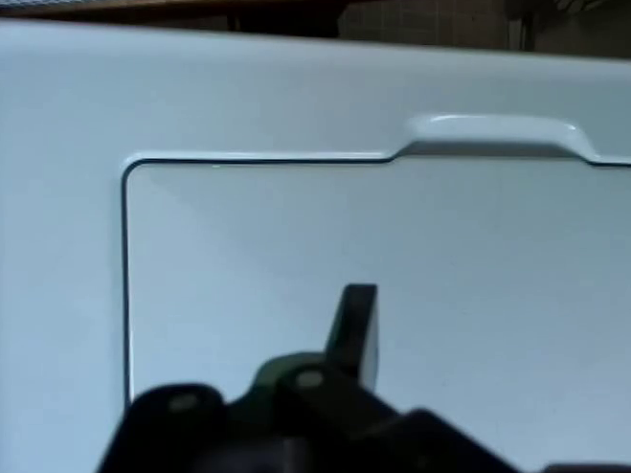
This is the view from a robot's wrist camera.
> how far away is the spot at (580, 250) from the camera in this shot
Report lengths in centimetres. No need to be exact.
52
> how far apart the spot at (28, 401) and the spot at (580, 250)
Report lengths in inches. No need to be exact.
15
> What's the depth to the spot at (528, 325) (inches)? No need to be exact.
20
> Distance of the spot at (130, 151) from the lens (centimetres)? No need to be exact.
47
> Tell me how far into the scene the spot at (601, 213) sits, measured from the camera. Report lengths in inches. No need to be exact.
20
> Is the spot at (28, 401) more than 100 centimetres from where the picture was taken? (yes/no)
No.
